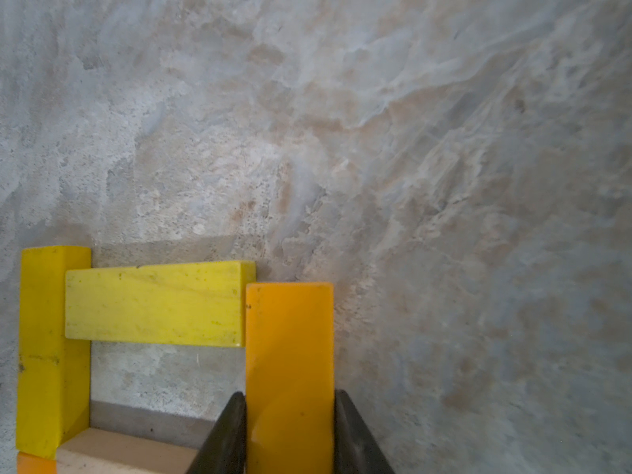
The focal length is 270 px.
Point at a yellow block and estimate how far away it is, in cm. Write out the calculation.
Location: (291, 320)
Edge pixels: (246, 378), (333, 378)
Size in the image = 333 - 246 = 87 px
Real size ≈ 2.7 cm
Distance = focal length × real size / size in the image = 270 × 2.7 / 87 = 8.4 cm
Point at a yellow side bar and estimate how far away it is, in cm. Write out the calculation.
Location: (53, 359)
Edge pixels: (19, 351), (89, 353)
Size in the image = √((89 - 19)² + (353 - 351)²) = 70 px
Real size ≈ 3.3 cm
Distance = focal length × real size / size in the image = 270 × 3.3 / 70 = 12.7 cm
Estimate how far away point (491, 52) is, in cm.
8.8
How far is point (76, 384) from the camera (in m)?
0.13
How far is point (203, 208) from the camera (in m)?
0.12
